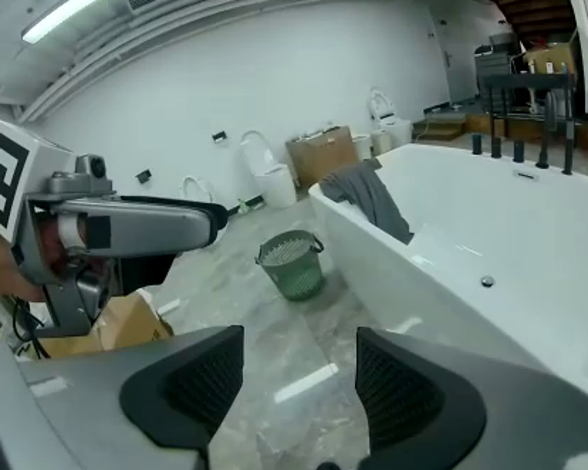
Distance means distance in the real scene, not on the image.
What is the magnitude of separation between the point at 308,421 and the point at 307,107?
317.5 cm

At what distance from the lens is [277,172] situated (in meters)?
2.335

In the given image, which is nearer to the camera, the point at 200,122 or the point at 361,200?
the point at 361,200

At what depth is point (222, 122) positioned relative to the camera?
245.1 centimetres

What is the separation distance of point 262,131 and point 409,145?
2.063 meters

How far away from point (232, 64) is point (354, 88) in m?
1.779

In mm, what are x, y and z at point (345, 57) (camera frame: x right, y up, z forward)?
(745, 2601, 2514)

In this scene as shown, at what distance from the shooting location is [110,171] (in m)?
2.218

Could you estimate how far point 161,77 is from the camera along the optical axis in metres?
2.005

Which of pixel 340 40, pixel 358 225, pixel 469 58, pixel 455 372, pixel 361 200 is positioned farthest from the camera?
pixel 469 58

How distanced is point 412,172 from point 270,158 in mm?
1893

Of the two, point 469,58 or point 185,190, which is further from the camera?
point 469,58

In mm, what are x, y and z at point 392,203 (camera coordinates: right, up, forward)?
(547, 170, 1110)

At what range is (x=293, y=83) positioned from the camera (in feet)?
8.161

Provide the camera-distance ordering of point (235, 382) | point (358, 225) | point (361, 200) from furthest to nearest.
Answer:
1. point (361, 200)
2. point (358, 225)
3. point (235, 382)

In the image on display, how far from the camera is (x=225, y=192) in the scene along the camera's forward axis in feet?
9.168

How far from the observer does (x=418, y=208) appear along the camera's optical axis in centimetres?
111.9

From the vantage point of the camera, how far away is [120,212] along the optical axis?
10.1 centimetres

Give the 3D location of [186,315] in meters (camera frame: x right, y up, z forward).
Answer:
(-0.801, -0.610, 1.473)

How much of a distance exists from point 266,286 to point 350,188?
85.7cm

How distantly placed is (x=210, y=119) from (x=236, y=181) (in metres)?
0.858

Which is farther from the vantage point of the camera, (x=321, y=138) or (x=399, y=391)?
(x=321, y=138)

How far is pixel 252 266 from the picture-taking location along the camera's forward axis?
1731 millimetres
